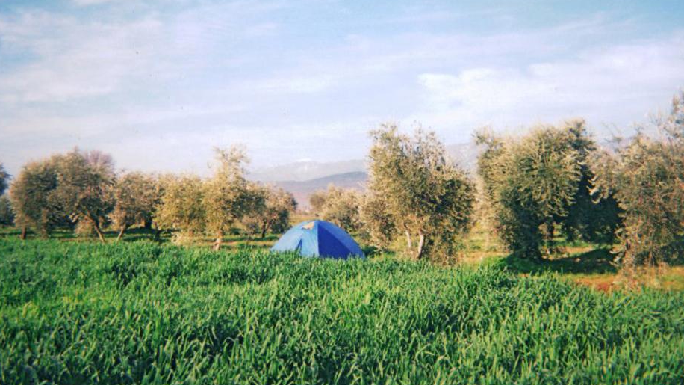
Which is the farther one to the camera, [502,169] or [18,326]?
[502,169]

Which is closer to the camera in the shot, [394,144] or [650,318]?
[650,318]

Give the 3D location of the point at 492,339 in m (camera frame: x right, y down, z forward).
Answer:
(1.96, 1.92, 4.77)

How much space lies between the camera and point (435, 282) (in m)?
7.29

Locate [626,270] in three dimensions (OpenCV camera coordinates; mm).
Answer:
(13281, 3621, 16995)

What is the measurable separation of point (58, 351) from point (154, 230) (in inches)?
2140

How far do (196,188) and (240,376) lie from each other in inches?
1139

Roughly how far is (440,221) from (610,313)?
570 inches

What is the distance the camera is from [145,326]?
14.3 ft

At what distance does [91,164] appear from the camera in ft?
131

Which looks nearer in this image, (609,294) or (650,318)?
(650,318)

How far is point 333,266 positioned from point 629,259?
15524mm

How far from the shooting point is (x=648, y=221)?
15.9m

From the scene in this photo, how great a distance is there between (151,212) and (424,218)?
1207 inches

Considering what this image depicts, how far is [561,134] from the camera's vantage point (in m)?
24.9

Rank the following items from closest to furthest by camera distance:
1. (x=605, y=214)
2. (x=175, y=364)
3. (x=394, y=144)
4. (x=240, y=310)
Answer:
(x=175, y=364), (x=240, y=310), (x=394, y=144), (x=605, y=214)

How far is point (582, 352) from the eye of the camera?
4.31 metres

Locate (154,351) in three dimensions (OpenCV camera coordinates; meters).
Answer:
(-1.93, 1.64, 3.79)

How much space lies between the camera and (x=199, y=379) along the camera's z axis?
3.14 metres

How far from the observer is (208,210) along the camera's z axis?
1140 inches

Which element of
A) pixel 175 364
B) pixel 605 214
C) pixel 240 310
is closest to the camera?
pixel 175 364

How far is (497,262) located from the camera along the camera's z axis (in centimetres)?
2440

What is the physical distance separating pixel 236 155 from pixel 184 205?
5810 millimetres
